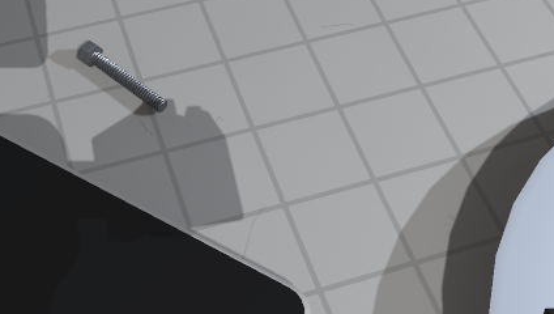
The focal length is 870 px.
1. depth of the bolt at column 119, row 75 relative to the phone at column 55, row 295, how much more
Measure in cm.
Approx. 4.9 cm.
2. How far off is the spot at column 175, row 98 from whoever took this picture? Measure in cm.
Approx. 30.2 cm.
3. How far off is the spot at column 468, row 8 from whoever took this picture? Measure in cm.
Approx. 33.5 cm.
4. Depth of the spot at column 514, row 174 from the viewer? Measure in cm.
Approx. 29.4 cm.
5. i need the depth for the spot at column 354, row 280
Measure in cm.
Approx. 26.8 cm.
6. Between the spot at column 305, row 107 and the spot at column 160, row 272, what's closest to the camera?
The spot at column 160, row 272.
